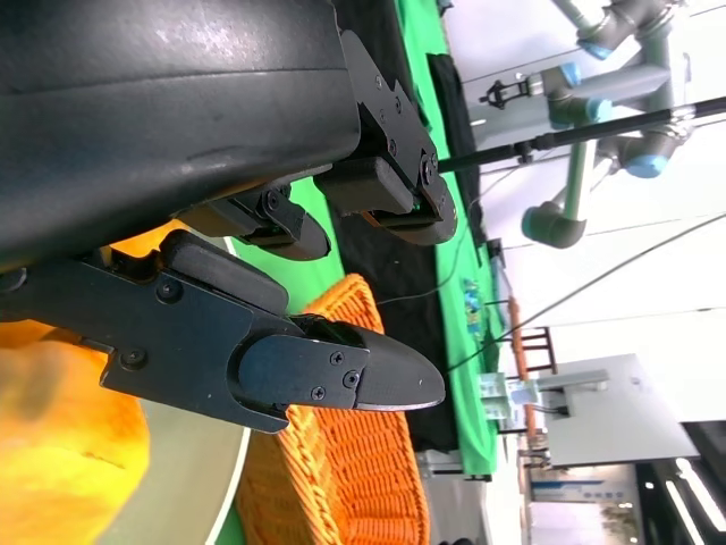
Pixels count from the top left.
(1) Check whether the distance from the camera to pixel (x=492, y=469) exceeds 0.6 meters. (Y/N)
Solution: Y
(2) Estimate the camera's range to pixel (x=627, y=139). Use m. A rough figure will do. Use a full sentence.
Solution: Pixel (x=627, y=139) appears at a camera distance of 1.4 meters.
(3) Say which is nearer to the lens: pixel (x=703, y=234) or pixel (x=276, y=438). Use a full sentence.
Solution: From the camera's viewpoint, the closer of pixel (x=703, y=234) and pixel (x=276, y=438) is pixel (x=276, y=438).
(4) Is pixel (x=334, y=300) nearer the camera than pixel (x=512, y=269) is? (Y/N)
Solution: Y
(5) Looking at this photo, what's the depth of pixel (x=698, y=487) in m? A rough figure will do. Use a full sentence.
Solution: Relative to the camera, pixel (x=698, y=487) sits at a depth of 4.2 meters.
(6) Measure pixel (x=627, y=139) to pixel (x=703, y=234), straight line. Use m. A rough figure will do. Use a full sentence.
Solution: Measured point to point, pixel (x=627, y=139) and pixel (x=703, y=234) are 0.6 meters apart.
